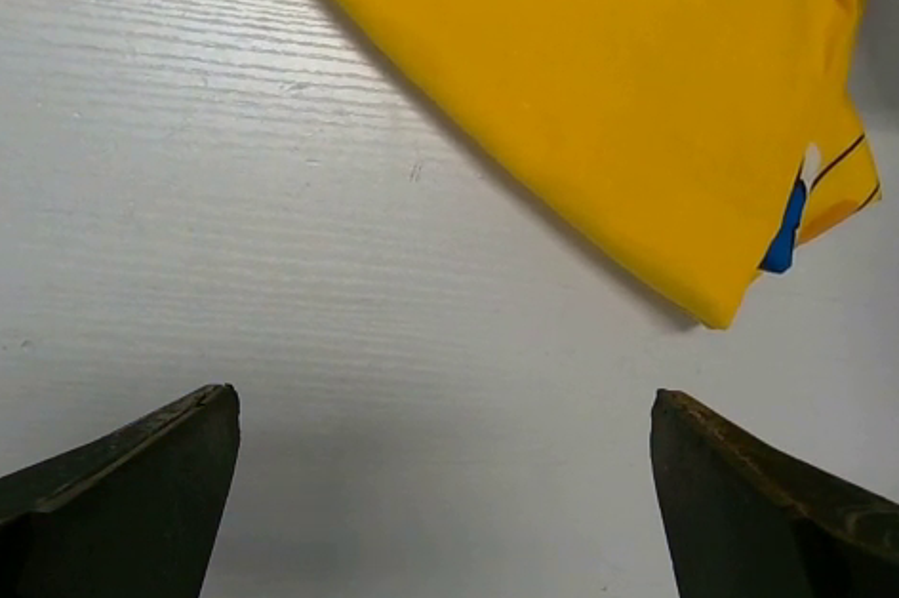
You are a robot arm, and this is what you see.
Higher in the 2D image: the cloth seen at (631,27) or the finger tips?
The cloth seen at (631,27)

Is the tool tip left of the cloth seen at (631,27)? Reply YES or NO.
YES

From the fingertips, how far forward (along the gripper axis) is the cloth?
About 6.4 in

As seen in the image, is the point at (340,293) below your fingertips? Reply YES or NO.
NO

